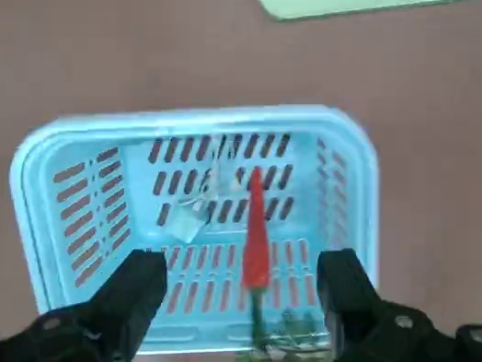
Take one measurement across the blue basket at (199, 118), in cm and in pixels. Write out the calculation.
Real span ~ 32.6 cm
Edge pixels: (21, 237), (378, 223)
Span in pixels = sqrt((378 - 21)**2 + (237 - 223)**2) = 357 px
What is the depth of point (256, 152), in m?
0.486
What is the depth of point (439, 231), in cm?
51.5
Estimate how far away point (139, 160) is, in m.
0.486
